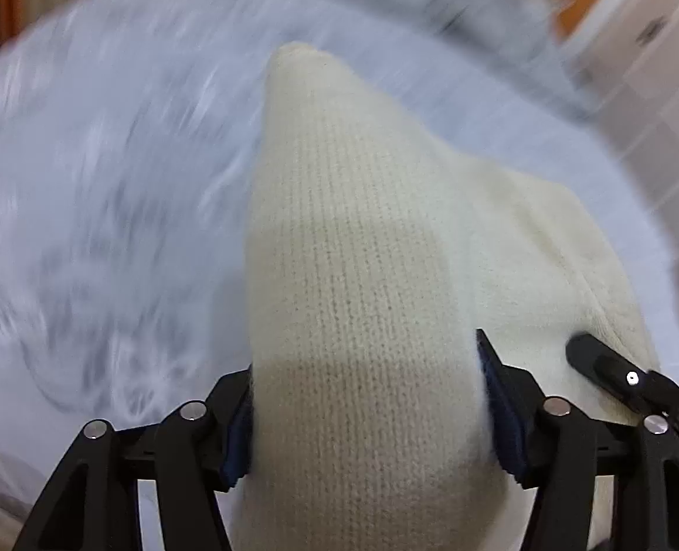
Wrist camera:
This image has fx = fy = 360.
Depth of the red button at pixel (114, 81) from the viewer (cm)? No red button in this image.
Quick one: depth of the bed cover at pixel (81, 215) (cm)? 23.5
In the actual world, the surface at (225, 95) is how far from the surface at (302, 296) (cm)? 37.1
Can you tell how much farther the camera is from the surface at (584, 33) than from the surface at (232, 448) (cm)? 166.4
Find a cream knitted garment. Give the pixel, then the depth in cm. (350, 215), 10.2 cm
